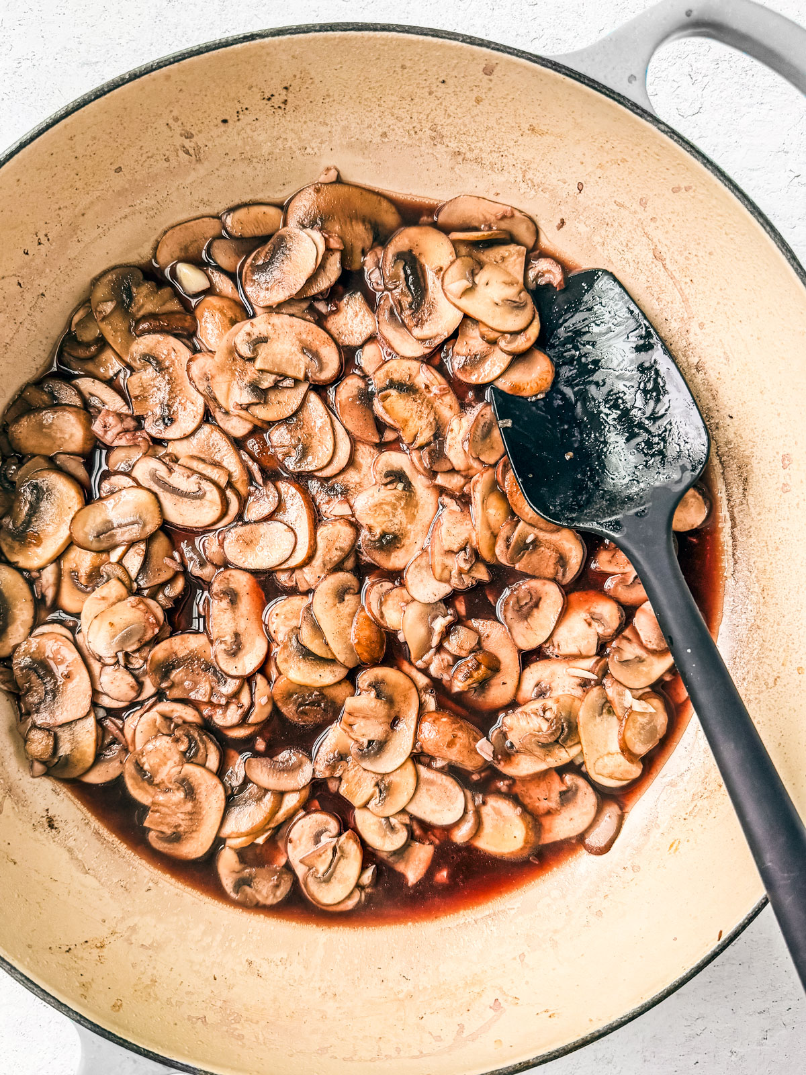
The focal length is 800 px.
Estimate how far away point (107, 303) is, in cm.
24.6
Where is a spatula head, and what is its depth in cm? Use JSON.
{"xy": [603, 413], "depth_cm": 23.6}
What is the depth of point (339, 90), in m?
0.238
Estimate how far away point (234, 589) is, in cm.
24.1
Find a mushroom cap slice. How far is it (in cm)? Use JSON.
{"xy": [345, 216], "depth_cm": 24.6}
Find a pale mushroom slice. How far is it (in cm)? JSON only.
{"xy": [395, 512], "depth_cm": 24.0}
